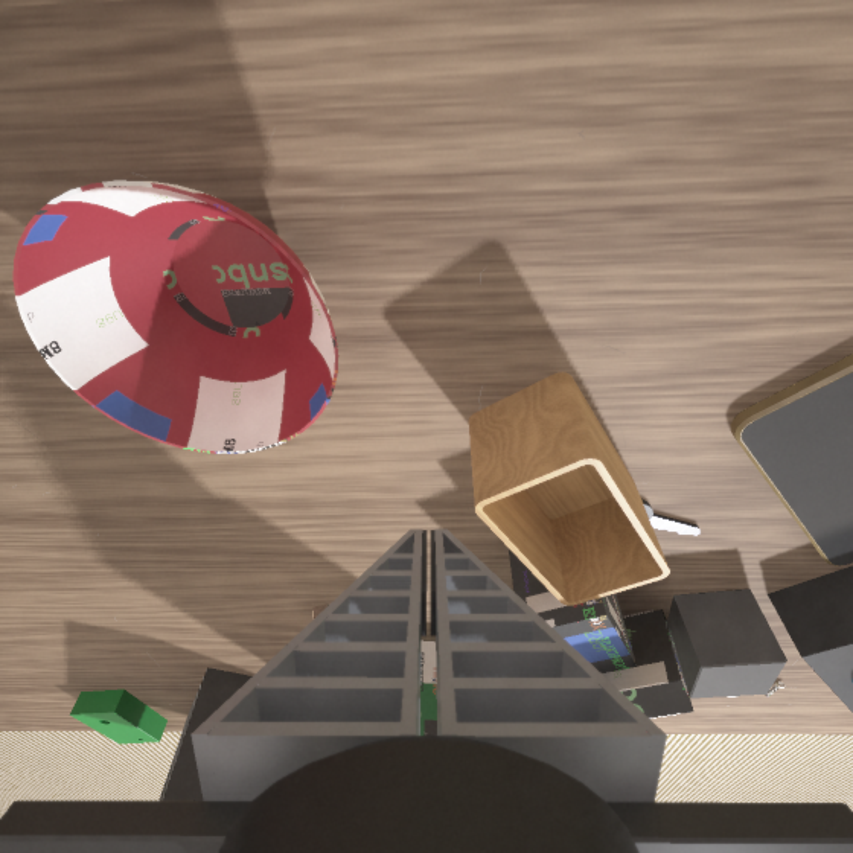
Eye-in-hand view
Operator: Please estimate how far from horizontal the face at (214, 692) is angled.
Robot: 90°
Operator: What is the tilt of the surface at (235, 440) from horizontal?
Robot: 73°
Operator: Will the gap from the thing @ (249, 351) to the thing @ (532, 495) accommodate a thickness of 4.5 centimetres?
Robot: yes
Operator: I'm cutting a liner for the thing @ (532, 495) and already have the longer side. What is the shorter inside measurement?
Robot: 4.5 centimetres
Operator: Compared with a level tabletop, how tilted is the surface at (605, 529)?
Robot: 90°
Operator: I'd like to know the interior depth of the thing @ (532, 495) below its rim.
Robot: 5.0 centimetres
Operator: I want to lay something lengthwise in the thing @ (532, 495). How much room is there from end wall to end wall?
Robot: 8.4 centimetres
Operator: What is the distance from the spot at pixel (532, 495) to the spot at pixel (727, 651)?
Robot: 16.0 centimetres
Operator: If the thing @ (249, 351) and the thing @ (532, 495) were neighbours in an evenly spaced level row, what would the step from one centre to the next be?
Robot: 16.4 centimetres
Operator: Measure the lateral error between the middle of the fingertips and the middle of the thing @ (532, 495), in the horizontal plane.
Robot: 7.2 centimetres
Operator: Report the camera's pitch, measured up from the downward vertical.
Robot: 41°
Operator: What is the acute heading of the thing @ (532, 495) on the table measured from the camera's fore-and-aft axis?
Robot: 35°
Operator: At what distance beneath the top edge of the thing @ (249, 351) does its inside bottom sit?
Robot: 4.6 centimetres
